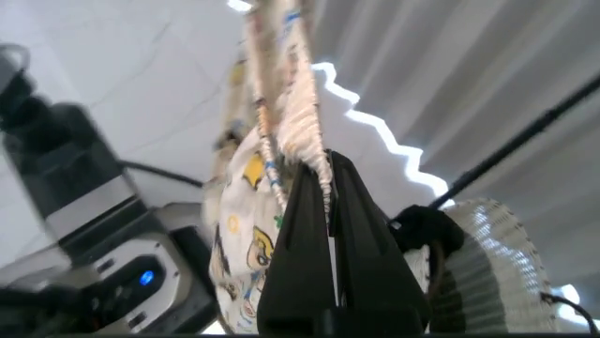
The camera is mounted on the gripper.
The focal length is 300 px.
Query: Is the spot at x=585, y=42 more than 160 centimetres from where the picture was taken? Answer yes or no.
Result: no
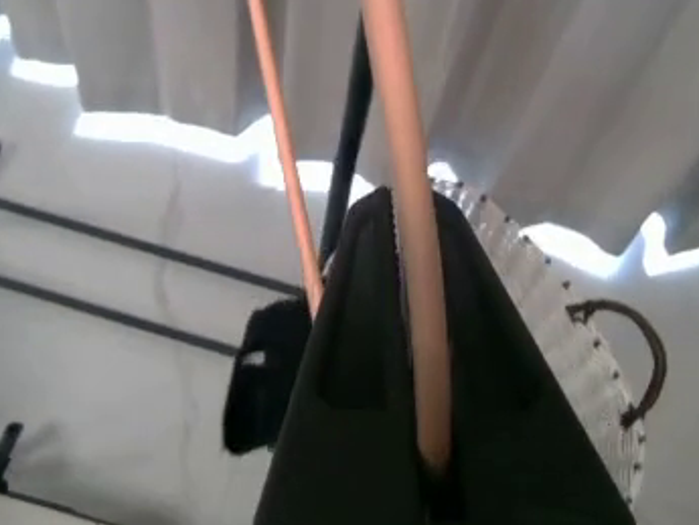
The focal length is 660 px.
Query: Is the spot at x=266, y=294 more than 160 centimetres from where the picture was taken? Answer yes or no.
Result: no
